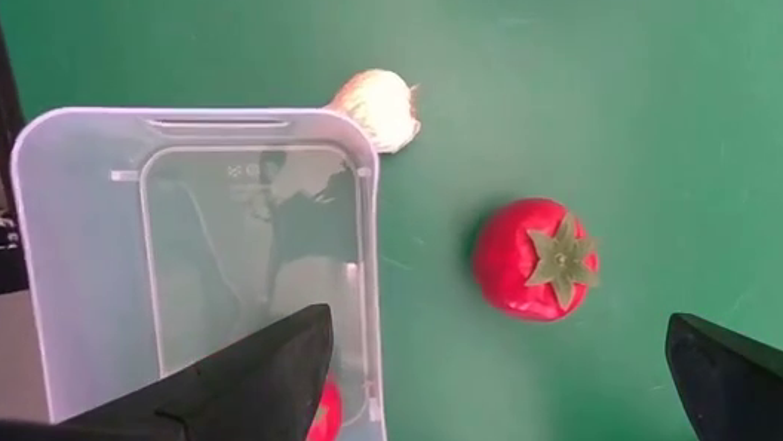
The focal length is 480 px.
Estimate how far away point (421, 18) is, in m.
0.282
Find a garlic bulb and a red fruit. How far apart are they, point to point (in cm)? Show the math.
Garlic bulb: pixel (374, 100), depth ≈ 24.8 cm
Red fruit: pixel (536, 263), depth ≈ 24.6 cm
Gap in the image plane ≈ 11.8 cm
Depth gap = 24.8 − 24.6 = 0.2 cm
Distance = √(gap in the image plane² + depth gap²) = √(11.8² + 0.2²) = 11.8 cm
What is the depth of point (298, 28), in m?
0.272
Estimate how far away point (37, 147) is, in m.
0.187
